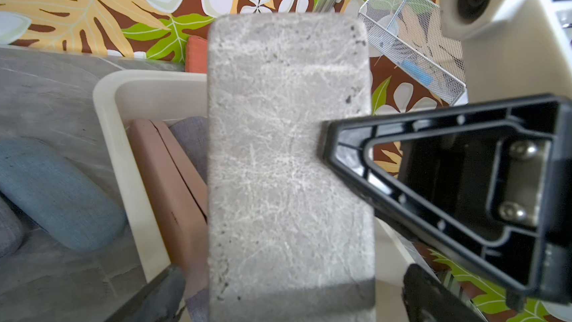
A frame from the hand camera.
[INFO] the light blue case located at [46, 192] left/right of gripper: Left
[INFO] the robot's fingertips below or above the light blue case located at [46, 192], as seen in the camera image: Below
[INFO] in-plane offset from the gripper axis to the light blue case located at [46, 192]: 263 millimeters left and 57 millimeters down
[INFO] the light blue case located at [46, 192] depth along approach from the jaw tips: 132 millimeters
